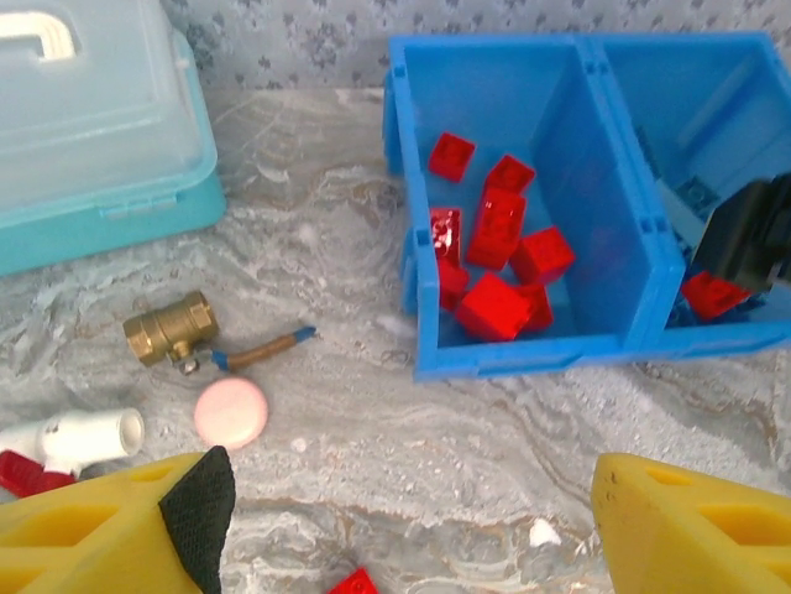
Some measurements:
what's the side-to-side gap from the fingers to the bright blue divided plastic bin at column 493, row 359
(Unit: mm) No need to be exact. Reply in plain English. Answer: 57 mm right, approximately.
what's the side-to-side gap from the fingers to the round pink disc
(Unit: mm) No need to be exact. Reply in plain English. Answer: 119 mm left, approximately.
what's the side-to-side gap from the fingers to the white handle
(Unit: mm) No need to be exact. Reply in plain English. Answer: 243 mm left, approximately.
what's the side-to-side gap from the fingers to the thin lever
(Unit: mm) No need to be exact. Reply in plain English. Answer: 101 mm left, approximately.
what's the side-to-side gap from the fingers to the brass valve
(Unit: mm) No need to be exact. Reply in plain English. Answer: 164 mm left, approximately.
What forward advance puts the fingertips level with the bright blue divided plastic bin (mm)? No need to be exact. Reply in plain English. Answer: Something like 201 mm.
